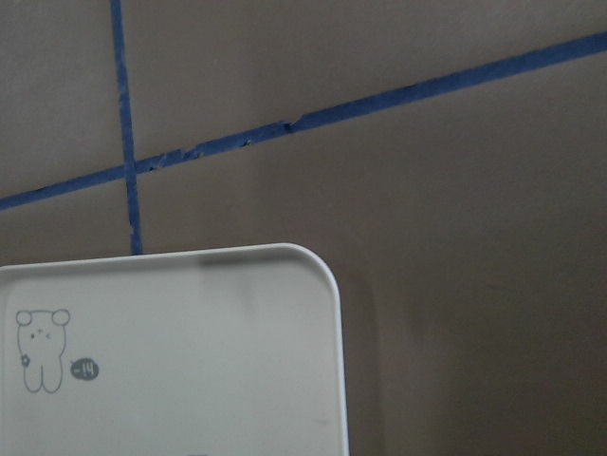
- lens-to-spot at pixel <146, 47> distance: 32.7 cm
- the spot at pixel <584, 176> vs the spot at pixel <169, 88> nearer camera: the spot at pixel <584, 176>
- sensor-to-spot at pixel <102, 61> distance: 34.2 cm
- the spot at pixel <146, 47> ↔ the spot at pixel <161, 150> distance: 8.1 cm
